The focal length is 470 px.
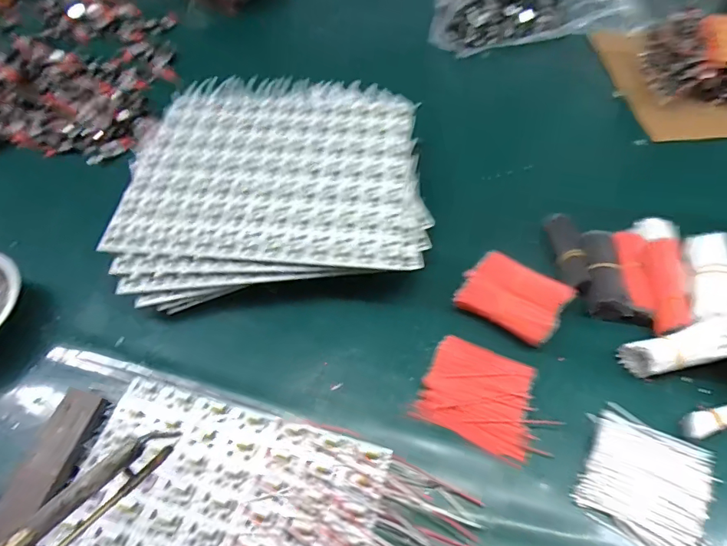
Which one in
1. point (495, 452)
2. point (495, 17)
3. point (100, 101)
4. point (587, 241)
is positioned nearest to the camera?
point (495, 452)

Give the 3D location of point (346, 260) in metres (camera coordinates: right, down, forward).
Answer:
(-0.016, -0.012, 0.437)

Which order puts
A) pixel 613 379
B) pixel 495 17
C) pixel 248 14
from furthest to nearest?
pixel 248 14 > pixel 495 17 > pixel 613 379

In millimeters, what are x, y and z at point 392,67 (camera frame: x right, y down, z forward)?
(74, -528, 1198)

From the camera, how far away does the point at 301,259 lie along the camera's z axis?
1.450 feet

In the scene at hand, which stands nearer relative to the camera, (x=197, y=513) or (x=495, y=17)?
(x=197, y=513)

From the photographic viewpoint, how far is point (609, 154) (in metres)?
0.846

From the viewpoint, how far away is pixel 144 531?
36.7cm

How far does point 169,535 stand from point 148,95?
1.829ft

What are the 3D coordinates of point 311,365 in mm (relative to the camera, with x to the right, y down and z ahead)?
(-50, 89, 448)

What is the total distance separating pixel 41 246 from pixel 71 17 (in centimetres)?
34.7

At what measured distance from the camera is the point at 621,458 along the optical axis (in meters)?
0.377

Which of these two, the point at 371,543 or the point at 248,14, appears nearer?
the point at 371,543

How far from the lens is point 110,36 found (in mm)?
689

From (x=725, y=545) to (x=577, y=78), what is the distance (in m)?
0.691

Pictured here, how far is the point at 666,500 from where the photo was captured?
359 mm

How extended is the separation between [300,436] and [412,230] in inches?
8.70

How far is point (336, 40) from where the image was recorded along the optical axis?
1.051 metres

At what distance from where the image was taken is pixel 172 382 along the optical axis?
1.427ft

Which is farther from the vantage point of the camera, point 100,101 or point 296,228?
point 100,101

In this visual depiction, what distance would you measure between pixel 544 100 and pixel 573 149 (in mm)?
113

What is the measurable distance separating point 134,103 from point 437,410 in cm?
55.9

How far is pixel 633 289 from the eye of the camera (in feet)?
1.491
